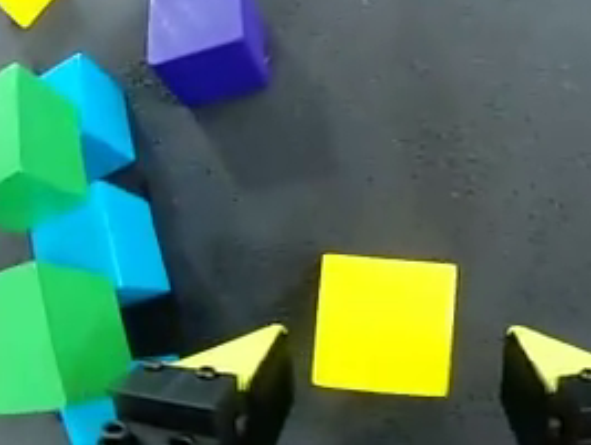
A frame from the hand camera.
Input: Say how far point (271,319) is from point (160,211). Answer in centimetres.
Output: around 5.0 centimetres
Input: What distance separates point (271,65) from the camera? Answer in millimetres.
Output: around 151 millimetres
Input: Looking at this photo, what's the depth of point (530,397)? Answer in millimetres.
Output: around 86 millimetres
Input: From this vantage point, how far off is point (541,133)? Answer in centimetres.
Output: around 12.9 centimetres
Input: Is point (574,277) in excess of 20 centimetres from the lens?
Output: no
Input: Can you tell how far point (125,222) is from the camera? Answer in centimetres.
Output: around 12.9 centimetres
